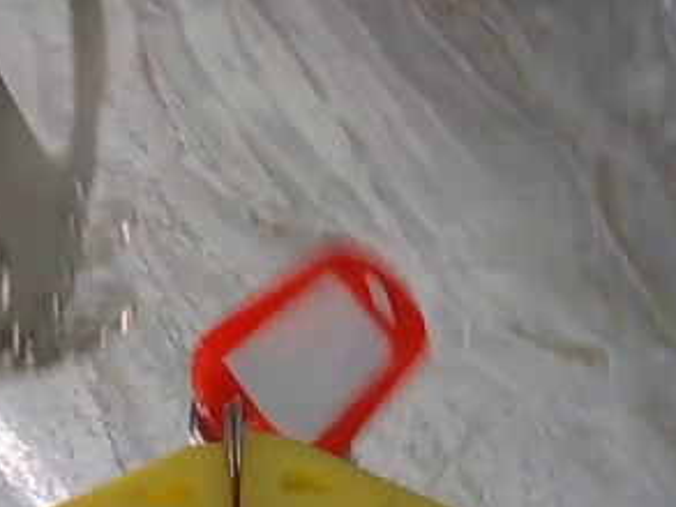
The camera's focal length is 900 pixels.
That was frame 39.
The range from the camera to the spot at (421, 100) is 25.0 cm.
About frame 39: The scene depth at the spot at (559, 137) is 24.4 cm.
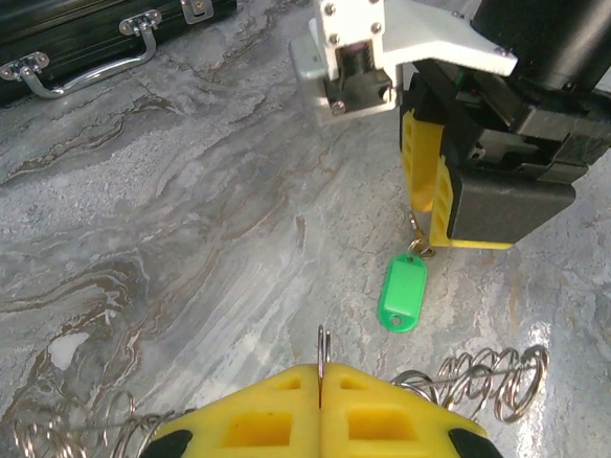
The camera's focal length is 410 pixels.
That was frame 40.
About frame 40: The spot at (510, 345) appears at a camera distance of 21.5 cm.
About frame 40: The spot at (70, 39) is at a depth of 32.1 cm.
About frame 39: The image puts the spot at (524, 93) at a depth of 24.7 cm.
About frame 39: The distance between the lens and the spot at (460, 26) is 25.1 cm.
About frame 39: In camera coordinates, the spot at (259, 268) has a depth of 24.9 cm.
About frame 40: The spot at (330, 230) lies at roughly 26.0 cm from the camera.
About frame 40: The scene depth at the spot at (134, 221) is 27.1 cm.
